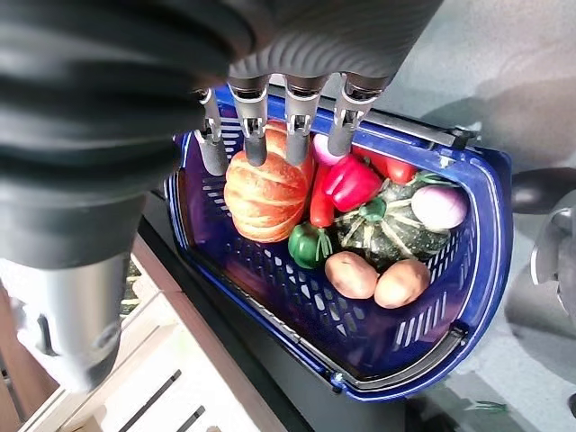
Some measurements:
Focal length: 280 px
Operator: How far off is point x=407, y=235 from point x=103, y=278, in cm?
Robot: Approximately 49.5cm.
Operator: I need the actual distance from point x=296, y=226 to point x=31, y=37, not the on-screen one. Measure in cm.
Robot: Approximately 52.9cm.
Operator: I'm checking: point x=65, y=263 further than 10cm from the camera? Reply YES or NO.
Robot: NO.
Operator: camera distance: point x=296, y=226 less than point x=275, y=41? Reply YES or NO.
Robot: NO.
Operator: Give me the depth of point x=407, y=235. Measure in cm.
Robot: Approximately 48.9cm.
Operator: Estimate the real-world distance between point x=183, y=278 and point x=65, y=263. Measure in cm.
Robot: Approximately 45.8cm.
Operator: Let me know the depth of point x=103, y=278. Measure in cm.
Robot: Approximately 7.4cm.
Operator: Estimate how far from the lens point x=31, y=37 is. Measure in cm.
Robot: Approximately 4.2cm.
